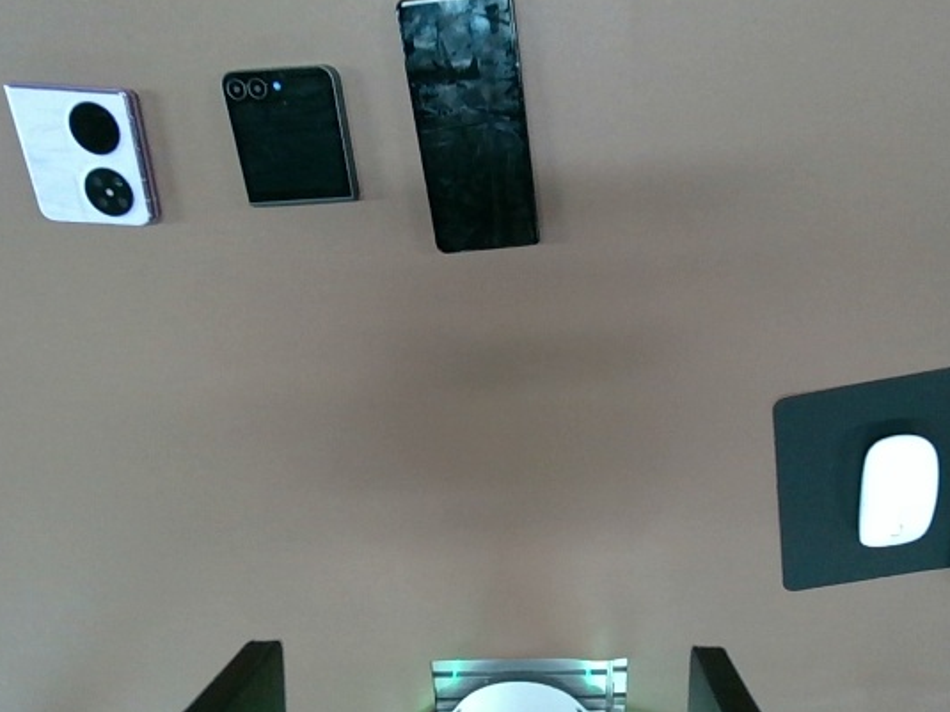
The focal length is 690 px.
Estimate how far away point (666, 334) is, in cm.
51.5
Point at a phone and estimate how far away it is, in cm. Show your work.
Position in the image: (459, 36)
Edge pixels: (415, 127), (524, 114)
Span in the image = √((524 − 415)² + (127 − 114)²) = 110 px
Actual span ≈ 7.1 cm
Distance from the camera = focal length × actual span / span in the image = 690 × 7.1 / 110 = 44.5 cm
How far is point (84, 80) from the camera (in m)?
0.440
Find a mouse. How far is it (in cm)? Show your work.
Position in the image: (901, 464)
Edge pixels: (860, 490), (938, 490)
Span in the image = 938 − 860 = 78 px
Actual span ≈ 6.2 cm
Distance from the camera = focal length × actual span / span in the image = 690 × 6.2 / 78 = 54.8 cm
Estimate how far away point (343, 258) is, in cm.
49.2
